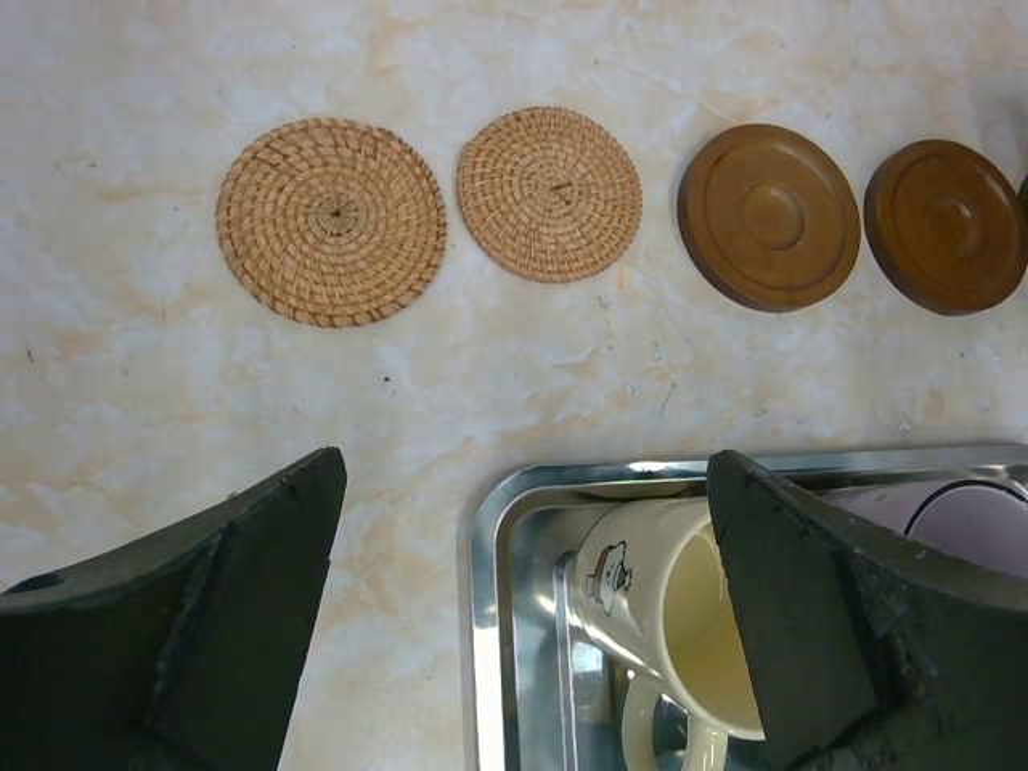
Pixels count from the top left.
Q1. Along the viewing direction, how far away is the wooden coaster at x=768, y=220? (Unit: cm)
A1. 35.1 cm

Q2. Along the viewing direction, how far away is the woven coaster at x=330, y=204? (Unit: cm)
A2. 30.2 cm

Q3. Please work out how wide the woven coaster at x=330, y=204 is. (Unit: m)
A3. 0.106 m

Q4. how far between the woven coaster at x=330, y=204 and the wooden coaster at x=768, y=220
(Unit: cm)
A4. 23.6 cm

